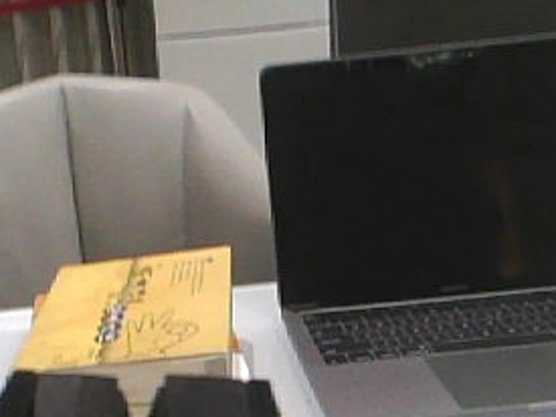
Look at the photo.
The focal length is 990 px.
* **the point at (302, 193) camera distance (millimeters):** 834
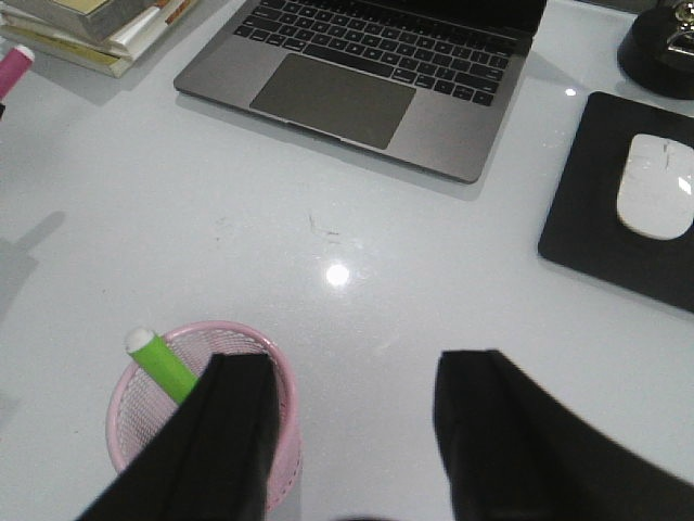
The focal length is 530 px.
* **the point at (22, 466) camera distance (millimeters):** 338
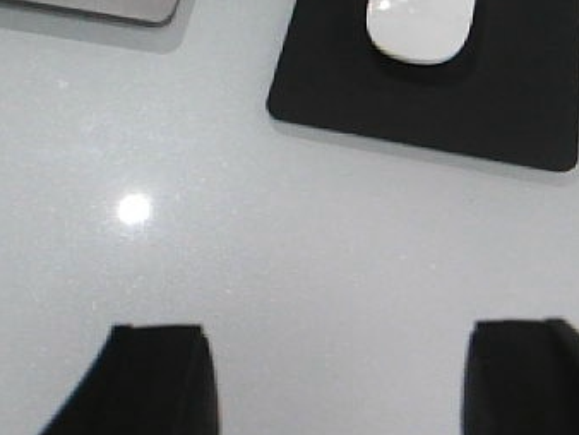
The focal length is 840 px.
* **the point at (21, 60) camera distance (millimeters):** 451
